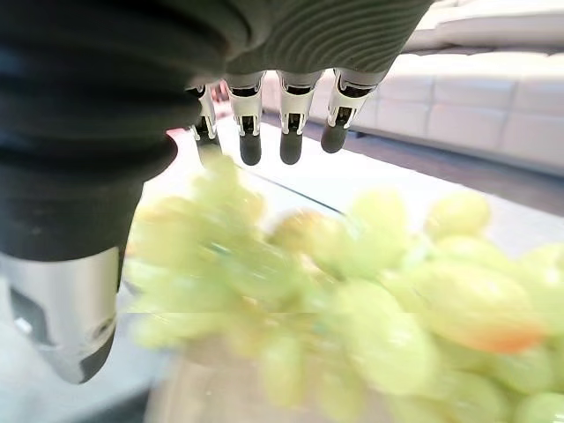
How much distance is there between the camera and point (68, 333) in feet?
0.27

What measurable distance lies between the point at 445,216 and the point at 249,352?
0.10 metres

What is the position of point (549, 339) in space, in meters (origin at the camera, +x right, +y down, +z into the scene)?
(0.086, 0.035, 0.085)

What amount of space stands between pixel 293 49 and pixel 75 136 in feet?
0.20

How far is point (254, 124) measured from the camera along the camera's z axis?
0.535 feet

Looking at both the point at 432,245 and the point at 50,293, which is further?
the point at 432,245

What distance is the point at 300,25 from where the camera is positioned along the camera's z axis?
2.80 inches

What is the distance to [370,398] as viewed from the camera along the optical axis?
108 millimetres

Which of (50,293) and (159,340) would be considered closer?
(50,293)

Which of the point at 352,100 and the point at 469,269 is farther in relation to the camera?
the point at 352,100

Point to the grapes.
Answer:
(370, 300)

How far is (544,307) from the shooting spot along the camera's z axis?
0.312 ft

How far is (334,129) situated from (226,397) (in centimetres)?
16.4

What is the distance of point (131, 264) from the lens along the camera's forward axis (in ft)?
0.40

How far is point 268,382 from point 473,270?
82 mm

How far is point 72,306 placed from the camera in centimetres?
7.7

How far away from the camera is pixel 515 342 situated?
0.09 m

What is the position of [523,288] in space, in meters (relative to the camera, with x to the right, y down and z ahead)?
(0.078, 0.019, 0.086)
